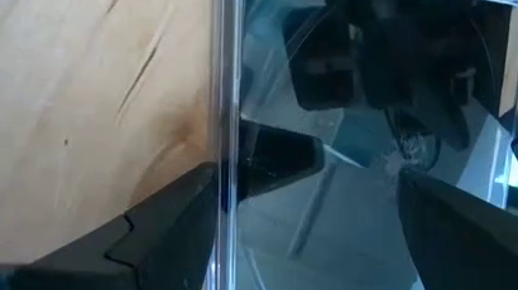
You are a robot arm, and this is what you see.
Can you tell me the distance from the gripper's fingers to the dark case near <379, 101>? 5.0 centimeters
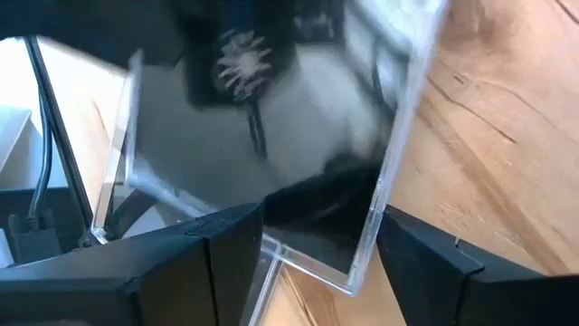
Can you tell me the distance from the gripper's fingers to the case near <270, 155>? 3.7 centimeters
